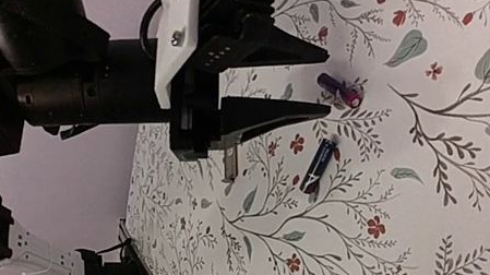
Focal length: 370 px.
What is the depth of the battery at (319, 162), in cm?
27.0
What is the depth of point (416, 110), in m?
0.205
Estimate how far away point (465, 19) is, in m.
0.174
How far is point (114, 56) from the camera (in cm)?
20.7
